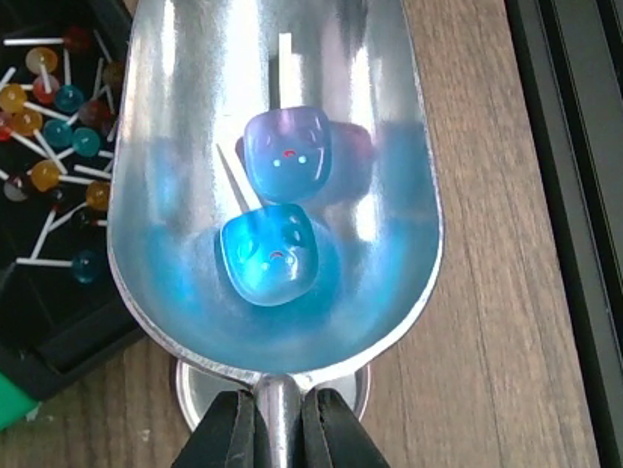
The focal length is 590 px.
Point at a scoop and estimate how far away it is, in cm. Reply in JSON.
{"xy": [217, 2], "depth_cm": 13.3}
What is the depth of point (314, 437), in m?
0.076
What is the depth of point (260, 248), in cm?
11.3
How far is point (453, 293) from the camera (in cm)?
27.8
